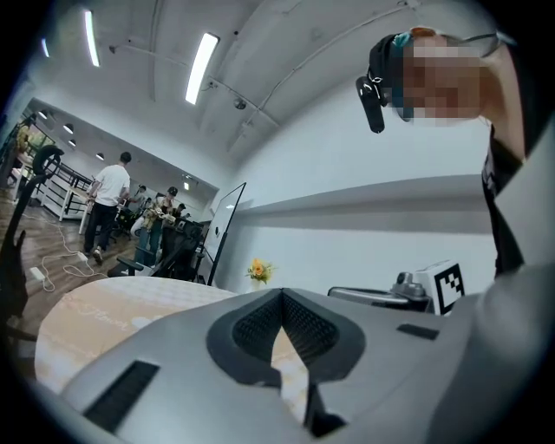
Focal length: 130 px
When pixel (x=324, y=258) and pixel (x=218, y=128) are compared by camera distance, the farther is pixel (x=218, y=128).
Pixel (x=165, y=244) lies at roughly 1.3 m from the camera.
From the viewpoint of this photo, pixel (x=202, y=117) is 2.1 m away.
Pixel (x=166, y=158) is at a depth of 2.1 m.
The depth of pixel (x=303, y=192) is 0.8 m.
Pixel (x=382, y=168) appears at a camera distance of 0.5 m.
